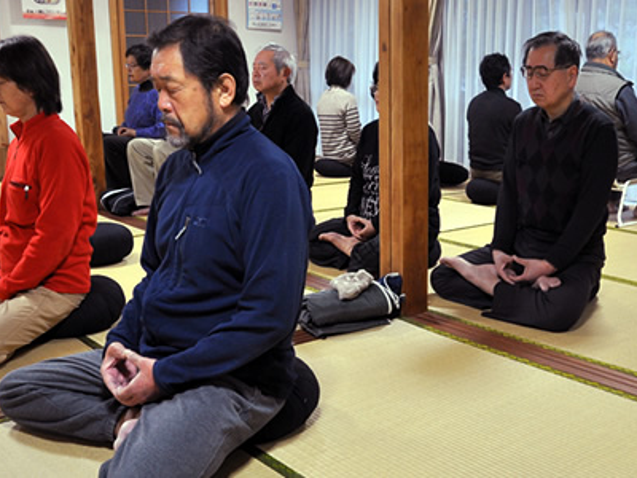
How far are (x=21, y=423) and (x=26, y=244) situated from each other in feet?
2.57

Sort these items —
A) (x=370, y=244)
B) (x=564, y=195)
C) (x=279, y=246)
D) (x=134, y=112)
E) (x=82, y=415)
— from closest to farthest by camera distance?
(x=279, y=246), (x=82, y=415), (x=564, y=195), (x=370, y=244), (x=134, y=112)

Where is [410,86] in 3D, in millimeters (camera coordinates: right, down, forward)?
(347, -576, 3030)

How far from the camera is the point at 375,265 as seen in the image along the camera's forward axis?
3.70 meters

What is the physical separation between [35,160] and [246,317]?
1.23 metres

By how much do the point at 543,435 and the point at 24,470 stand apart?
1.28m

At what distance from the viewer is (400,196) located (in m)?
3.12

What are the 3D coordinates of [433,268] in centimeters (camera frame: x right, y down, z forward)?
(55, 14, 382)

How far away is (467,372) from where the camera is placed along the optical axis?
2540 mm

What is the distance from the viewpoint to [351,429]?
214 cm

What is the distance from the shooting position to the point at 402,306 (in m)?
3.14

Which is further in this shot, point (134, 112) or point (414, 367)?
point (134, 112)

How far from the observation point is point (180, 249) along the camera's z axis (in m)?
1.86

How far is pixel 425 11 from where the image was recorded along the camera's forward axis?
9.87 feet

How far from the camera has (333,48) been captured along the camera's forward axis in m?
9.03

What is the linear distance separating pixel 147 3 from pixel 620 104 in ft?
17.7

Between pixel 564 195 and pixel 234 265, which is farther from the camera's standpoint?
pixel 564 195

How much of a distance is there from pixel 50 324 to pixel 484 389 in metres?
1.45

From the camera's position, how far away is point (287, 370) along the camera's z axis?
1938 mm

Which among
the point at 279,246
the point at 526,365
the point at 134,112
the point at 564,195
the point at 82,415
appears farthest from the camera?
the point at 134,112

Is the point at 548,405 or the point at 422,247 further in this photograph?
the point at 422,247

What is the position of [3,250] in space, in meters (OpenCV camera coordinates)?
(-1.03, 0.04, 2.76)

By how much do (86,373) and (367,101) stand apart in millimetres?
6949
